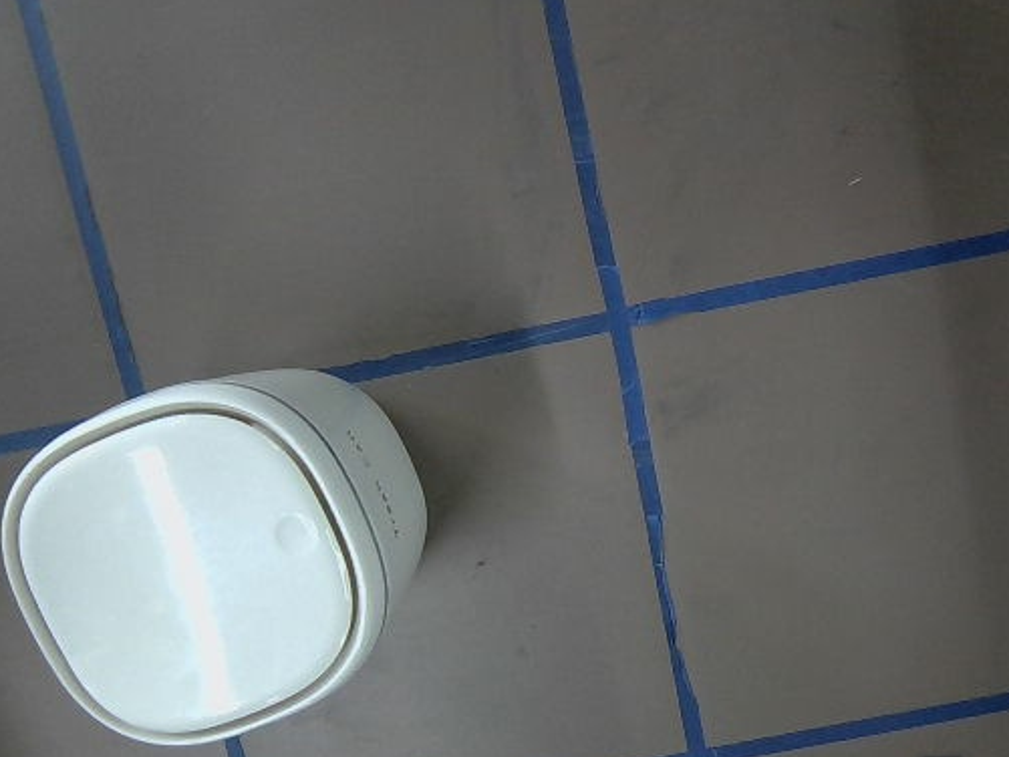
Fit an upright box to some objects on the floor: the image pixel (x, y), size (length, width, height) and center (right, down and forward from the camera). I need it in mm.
1. white plastic container: [194, 562]; [128, 126, 139]; [-107, 64, 420] mm

